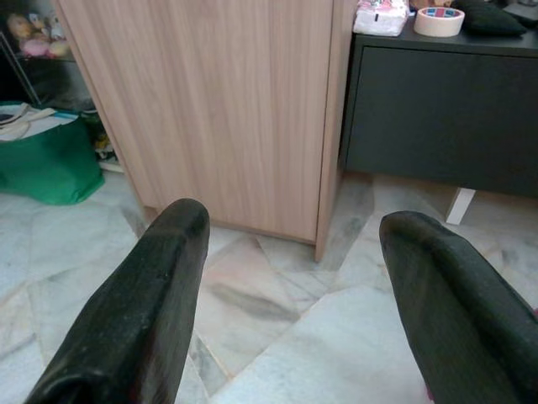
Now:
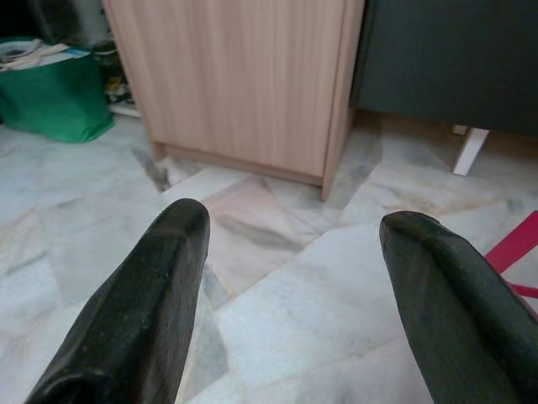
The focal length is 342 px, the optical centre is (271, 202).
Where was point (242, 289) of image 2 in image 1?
[239, 368]
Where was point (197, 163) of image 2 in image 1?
hidden
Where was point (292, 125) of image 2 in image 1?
[282, 195]
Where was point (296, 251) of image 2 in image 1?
[292, 321]
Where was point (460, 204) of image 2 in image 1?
hidden
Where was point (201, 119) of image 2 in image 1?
[190, 187]
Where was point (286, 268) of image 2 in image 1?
[282, 341]
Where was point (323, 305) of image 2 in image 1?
[321, 383]
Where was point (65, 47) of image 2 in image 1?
[52, 111]
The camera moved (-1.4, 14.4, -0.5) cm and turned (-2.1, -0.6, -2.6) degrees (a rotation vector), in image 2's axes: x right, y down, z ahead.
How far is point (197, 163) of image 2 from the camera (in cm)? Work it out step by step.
Same point in image 1: hidden, so can't triangulate
Estimated depth ~ 110.2 cm
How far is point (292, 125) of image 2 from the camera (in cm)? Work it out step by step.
Same point in image 1: (282, 195)
Lens distortion: small
Corrected for the turn = (282, 195) rotated by (2.1, 0.6, 2.6) degrees = (286, 183)
Disparity in y = 183 - 125 = 58 px
Pixels from centre = 183 - 202 = -19 px
Depth = (focal length * move down - pixels from centre * move ahead) / disparity = (342 * 14.4 - (-19) * (-0.5)) / 58 = (4924.8 - 9.5) / 58 = 4915.3 / 58 = 84.7 cm
